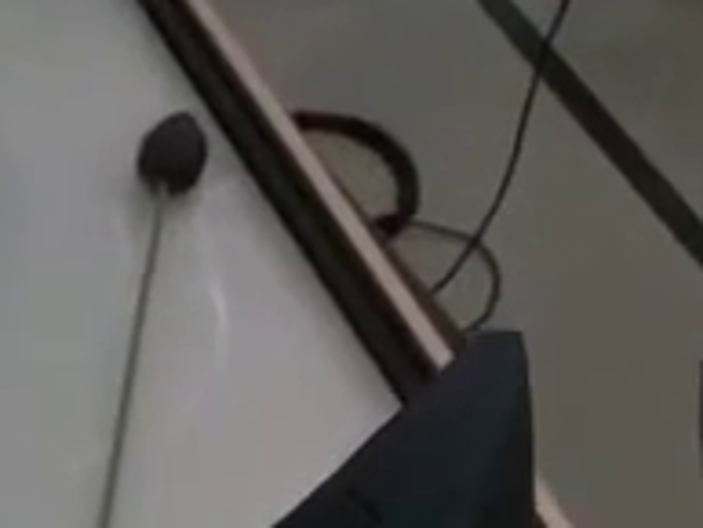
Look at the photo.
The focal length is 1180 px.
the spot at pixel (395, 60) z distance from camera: 197 cm.
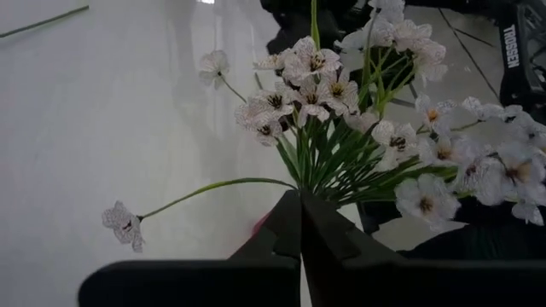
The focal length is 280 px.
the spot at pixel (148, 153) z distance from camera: 42 cm.
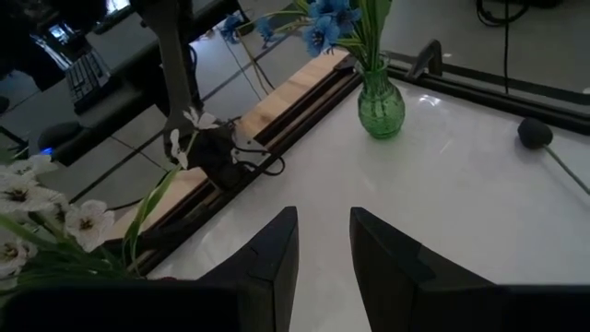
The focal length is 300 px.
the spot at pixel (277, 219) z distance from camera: 9 cm.
